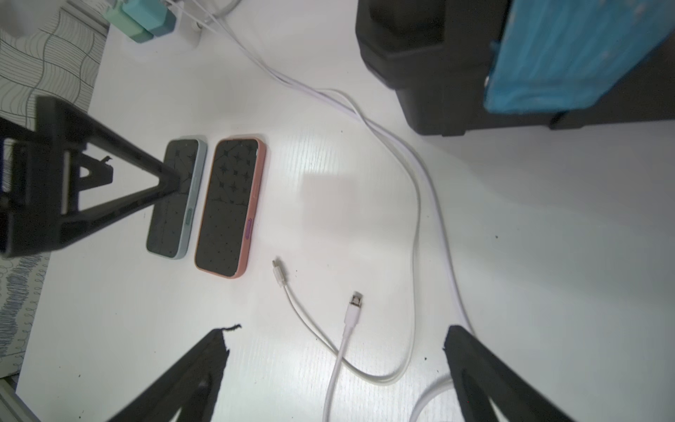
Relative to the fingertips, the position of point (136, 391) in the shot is lower.
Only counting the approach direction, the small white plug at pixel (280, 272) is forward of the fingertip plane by 12.5 centimeters.
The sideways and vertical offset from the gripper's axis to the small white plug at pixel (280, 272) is 5.6 centimeters left and 7.2 centimeters down.
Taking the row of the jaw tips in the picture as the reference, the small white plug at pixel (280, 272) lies above it.
